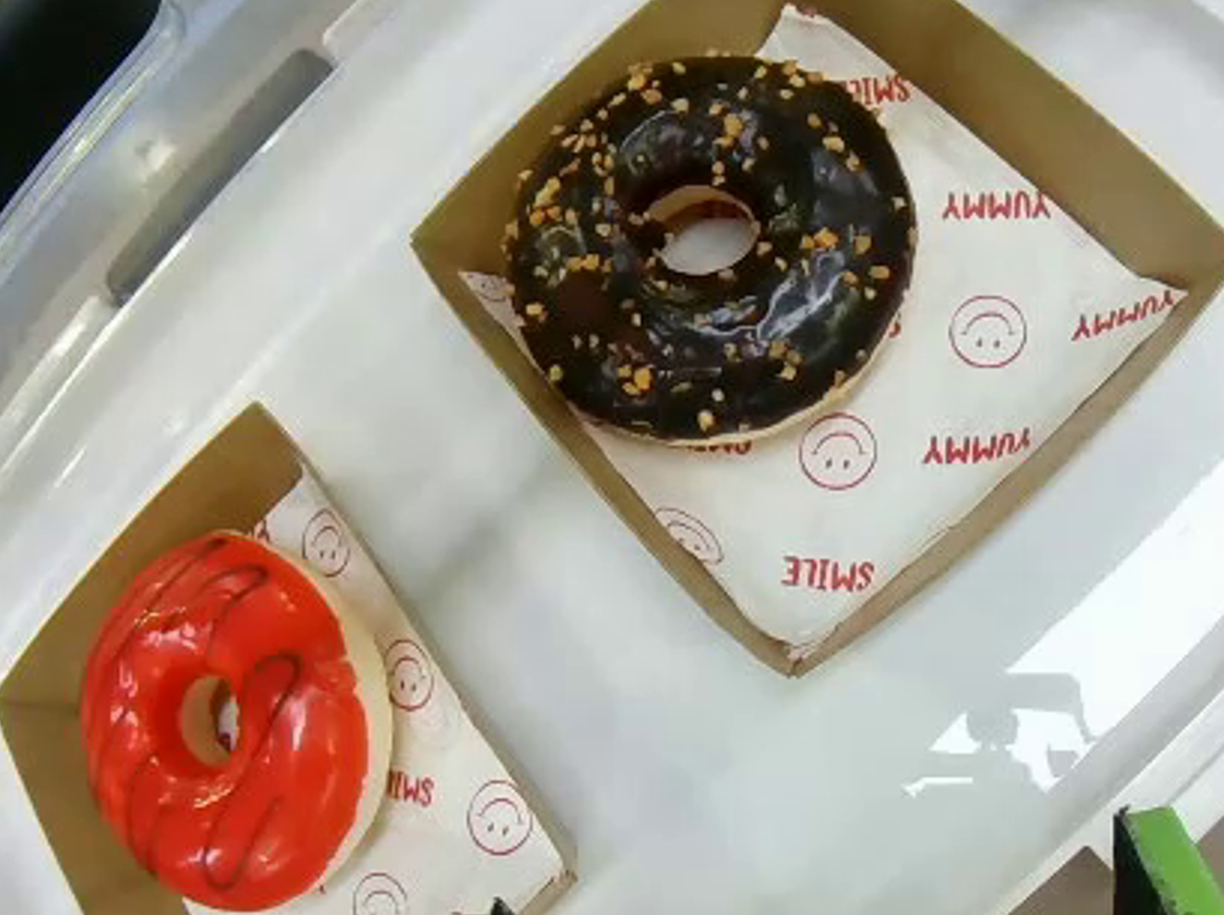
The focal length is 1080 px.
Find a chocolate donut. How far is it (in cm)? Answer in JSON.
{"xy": [665, 354], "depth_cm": 23.1}
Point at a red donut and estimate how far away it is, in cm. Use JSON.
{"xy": [246, 826], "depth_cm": 24.2}
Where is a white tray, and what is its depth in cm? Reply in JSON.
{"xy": [791, 841], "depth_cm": 23.5}
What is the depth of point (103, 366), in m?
0.290
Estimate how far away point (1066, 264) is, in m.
0.236
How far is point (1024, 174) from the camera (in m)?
0.240
